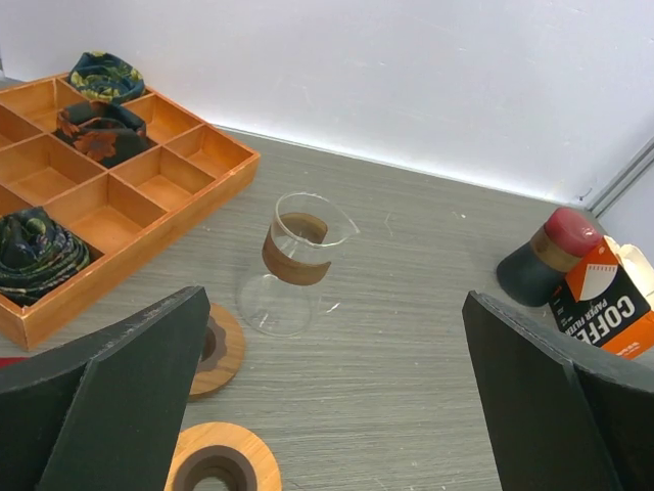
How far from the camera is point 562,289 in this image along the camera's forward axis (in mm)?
647

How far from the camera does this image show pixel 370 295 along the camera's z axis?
0.551 metres

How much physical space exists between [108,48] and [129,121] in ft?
0.556

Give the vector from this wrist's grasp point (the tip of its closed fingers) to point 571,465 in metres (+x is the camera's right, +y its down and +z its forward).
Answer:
(0.043, 0.022, -0.070)

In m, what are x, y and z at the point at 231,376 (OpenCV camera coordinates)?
(-0.083, 0.114, 0.386)

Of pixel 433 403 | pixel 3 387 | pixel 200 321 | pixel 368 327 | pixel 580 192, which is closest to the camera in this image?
pixel 3 387

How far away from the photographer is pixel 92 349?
0.092 m

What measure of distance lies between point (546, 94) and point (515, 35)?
0.143 metres

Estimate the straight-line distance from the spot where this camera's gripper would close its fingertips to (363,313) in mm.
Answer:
383

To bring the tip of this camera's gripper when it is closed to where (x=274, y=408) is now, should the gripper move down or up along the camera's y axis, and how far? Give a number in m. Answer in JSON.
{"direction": "down", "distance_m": 0.131}

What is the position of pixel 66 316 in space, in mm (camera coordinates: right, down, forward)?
(-227, 62, 390)

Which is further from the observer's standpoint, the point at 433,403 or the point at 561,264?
the point at 561,264

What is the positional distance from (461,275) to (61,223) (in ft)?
1.647

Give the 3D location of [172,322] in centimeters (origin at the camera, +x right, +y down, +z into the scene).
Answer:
(-4.2, 2.1, 12.1)

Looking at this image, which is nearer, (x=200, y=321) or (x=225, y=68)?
(x=200, y=321)

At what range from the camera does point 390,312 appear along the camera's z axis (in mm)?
542

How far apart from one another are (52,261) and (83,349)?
1.076 ft

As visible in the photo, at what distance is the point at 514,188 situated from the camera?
3.042 ft

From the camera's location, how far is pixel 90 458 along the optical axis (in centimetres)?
8.2

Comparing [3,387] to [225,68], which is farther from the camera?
[225,68]

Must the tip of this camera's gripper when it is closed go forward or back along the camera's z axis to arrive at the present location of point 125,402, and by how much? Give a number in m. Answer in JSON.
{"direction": "back", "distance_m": 0.055}

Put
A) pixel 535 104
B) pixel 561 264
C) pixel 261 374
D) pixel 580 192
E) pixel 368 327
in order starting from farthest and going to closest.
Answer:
pixel 580 192 > pixel 535 104 > pixel 561 264 > pixel 368 327 > pixel 261 374

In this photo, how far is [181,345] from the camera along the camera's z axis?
5.01 inches

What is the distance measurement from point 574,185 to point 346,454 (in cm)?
82.9

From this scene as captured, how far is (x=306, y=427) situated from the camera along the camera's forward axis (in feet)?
1.325

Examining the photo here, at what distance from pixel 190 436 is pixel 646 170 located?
3.329 ft

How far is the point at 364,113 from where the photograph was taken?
0.748 meters
